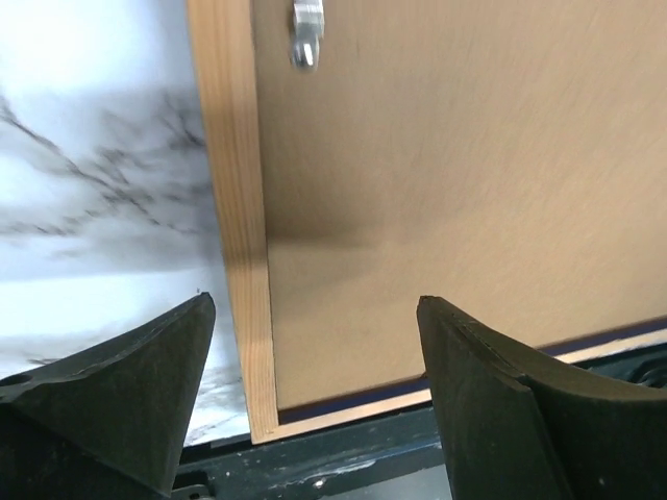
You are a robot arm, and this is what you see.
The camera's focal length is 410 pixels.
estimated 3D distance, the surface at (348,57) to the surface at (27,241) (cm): 12.0
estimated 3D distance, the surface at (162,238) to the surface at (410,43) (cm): 10.6
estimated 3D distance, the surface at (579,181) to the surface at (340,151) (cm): 12.0
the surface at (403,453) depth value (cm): 35.9
